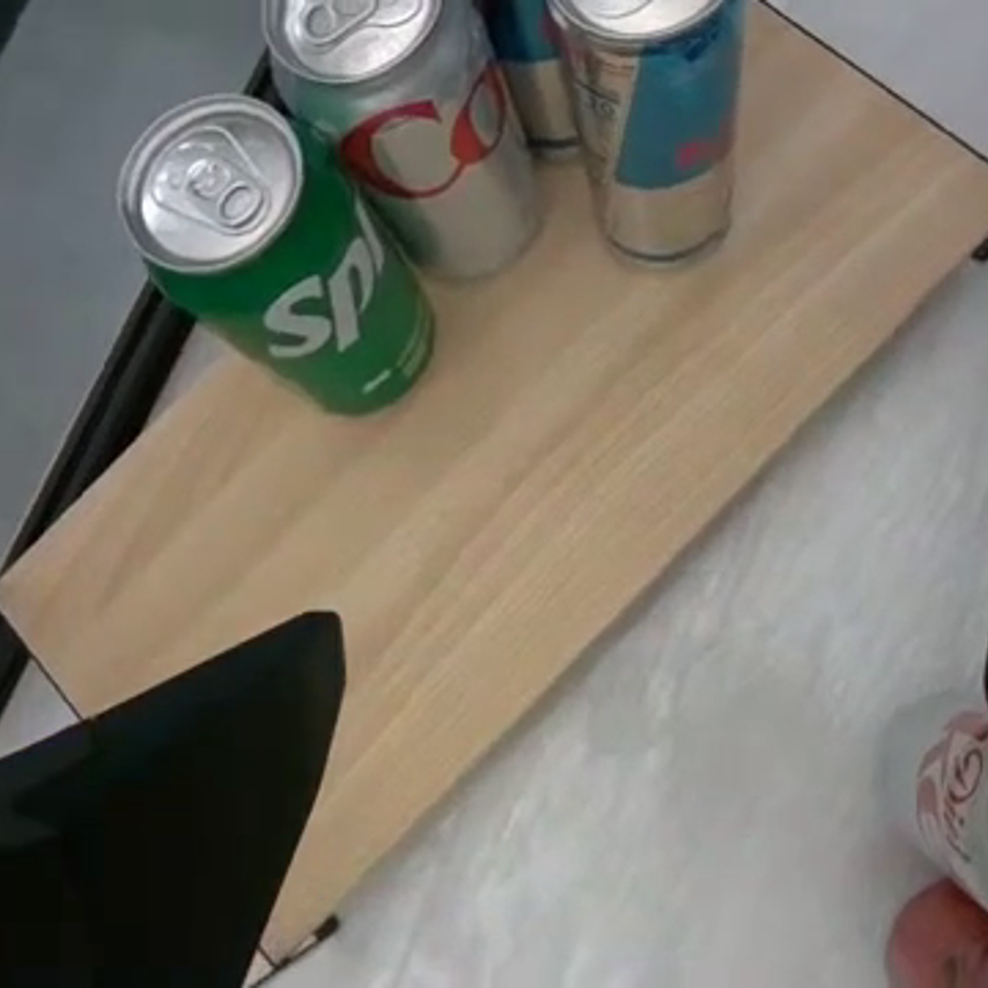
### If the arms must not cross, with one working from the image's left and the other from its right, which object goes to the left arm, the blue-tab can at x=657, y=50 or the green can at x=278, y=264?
the green can

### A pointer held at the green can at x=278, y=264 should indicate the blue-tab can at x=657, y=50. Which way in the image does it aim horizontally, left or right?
right

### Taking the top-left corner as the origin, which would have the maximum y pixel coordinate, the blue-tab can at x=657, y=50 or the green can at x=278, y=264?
the green can

